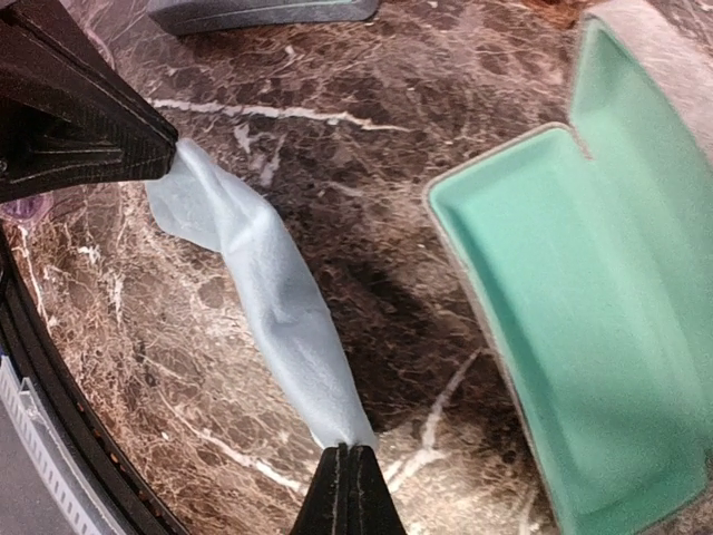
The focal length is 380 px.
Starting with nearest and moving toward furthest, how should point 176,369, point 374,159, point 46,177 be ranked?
point 46,177, point 374,159, point 176,369

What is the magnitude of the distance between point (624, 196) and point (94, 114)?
0.170 metres

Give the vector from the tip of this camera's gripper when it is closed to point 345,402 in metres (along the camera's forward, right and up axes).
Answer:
(0.004, 0.000, 0.016)

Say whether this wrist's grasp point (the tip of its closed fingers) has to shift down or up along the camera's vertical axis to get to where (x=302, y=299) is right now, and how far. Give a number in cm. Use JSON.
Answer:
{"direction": "up", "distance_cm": 4.3}

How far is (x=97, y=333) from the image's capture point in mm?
211

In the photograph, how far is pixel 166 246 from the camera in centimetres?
19.6

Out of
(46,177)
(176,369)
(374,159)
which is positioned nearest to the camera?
(46,177)

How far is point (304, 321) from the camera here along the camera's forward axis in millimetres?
107

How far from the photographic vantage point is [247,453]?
0.165 meters

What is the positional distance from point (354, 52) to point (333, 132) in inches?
1.84

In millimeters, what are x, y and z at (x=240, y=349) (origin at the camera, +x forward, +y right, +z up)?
(173, -50, -38)

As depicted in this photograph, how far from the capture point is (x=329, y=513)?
6.4 centimetres

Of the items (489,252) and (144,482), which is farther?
(144,482)

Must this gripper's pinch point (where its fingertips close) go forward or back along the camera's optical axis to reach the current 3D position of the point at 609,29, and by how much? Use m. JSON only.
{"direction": "back", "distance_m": 0.035}

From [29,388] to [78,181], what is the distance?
255 millimetres

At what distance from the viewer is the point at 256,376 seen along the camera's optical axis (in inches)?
6.61

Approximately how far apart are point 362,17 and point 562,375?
7.48 inches

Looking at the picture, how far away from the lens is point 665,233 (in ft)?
0.309

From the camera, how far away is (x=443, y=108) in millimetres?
154

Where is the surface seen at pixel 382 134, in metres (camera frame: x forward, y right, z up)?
(0.162, 0.016, 0.059)

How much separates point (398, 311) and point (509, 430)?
66 mm

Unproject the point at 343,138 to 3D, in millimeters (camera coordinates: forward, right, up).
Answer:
(168, -1, 59)

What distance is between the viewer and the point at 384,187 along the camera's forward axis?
0.521ft

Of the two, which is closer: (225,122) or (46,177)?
(46,177)

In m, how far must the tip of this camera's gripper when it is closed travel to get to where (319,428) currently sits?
0.012

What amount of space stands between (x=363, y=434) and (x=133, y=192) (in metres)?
0.205

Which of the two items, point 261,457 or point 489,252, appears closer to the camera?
point 489,252
